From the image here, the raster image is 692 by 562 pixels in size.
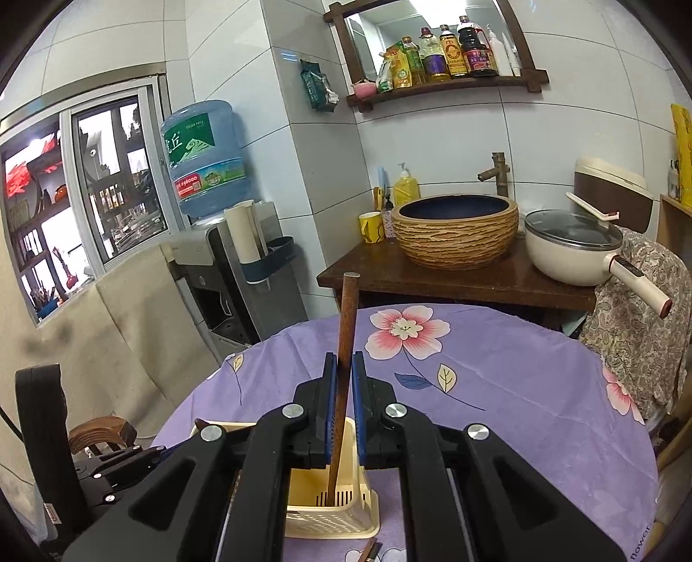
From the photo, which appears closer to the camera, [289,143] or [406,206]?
[289,143]

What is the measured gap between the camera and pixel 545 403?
256 mm

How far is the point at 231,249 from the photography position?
0.734 metres

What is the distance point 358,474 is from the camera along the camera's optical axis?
13.5 centimetres

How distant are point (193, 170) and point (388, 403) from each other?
0.844 meters

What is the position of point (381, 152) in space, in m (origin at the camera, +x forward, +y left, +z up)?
(0.971, -0.147, 0.565)

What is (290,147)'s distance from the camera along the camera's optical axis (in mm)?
710

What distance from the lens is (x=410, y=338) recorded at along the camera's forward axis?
18.14 inches

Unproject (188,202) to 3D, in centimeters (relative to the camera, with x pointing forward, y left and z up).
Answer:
(71.3, 50.3, 28.8)

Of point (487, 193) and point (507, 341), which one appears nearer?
point (507, 341)

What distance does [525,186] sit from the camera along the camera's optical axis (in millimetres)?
738

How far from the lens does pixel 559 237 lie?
41.6cm

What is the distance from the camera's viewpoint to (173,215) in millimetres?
870

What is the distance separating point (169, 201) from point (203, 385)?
0.793 metres

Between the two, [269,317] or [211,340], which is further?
[211,340]

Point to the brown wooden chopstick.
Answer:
(346,329)

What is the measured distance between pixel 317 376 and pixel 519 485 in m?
0.403

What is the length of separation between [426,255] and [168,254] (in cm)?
90.9
